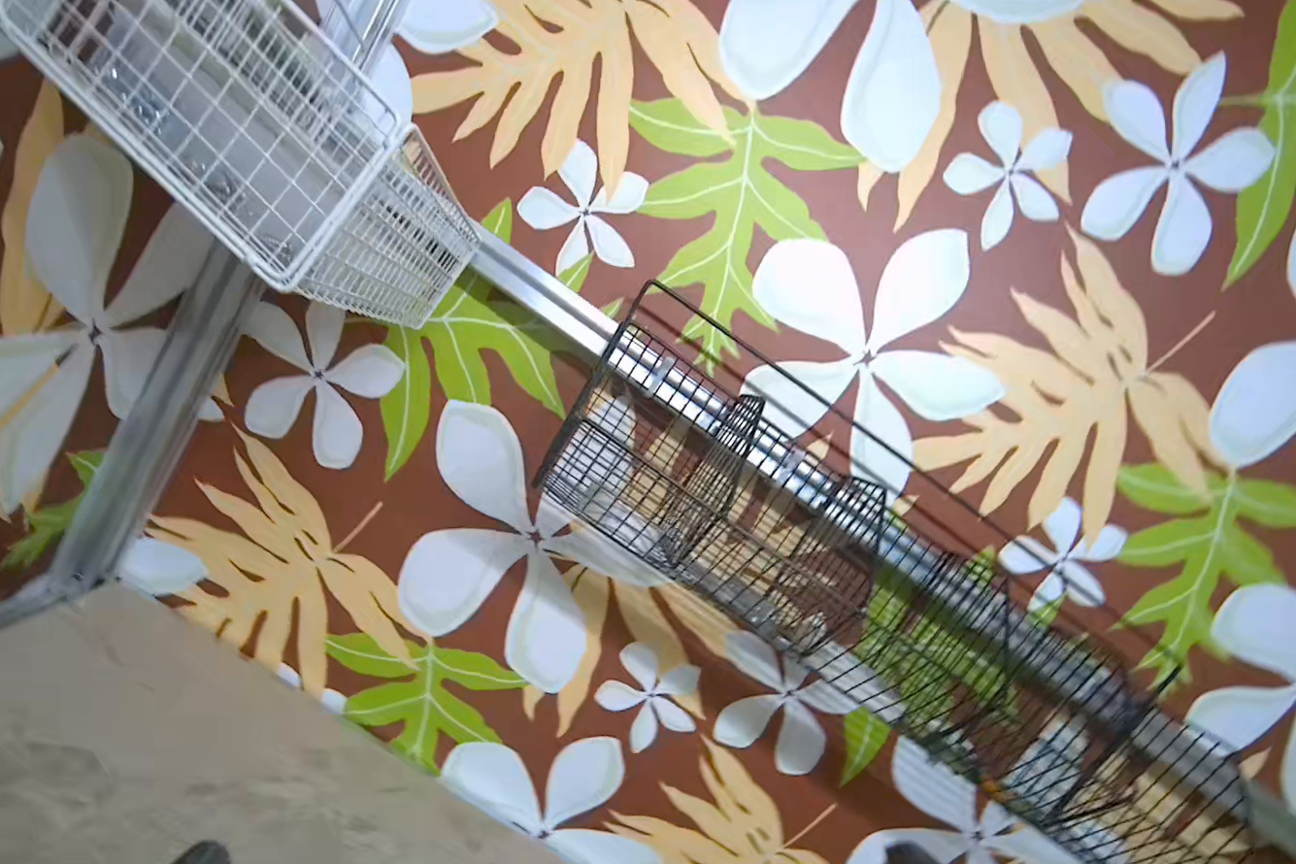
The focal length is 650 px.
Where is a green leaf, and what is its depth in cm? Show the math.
Position in the image: (1202, 542)
Edge pixels: (1201, 647), (1223, 476)
Span in pixels = √((1223 − 1201)² + (647 − 476)²) = 172 px
Real span ≈ 14.5 cm
Distance from the camera = focal length × real span ÷ span in pixels = 650 × 14.5 ÷ 172 = 54.8 cm
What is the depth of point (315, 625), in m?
0.607
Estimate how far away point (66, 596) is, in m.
0.508
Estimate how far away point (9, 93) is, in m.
0.302
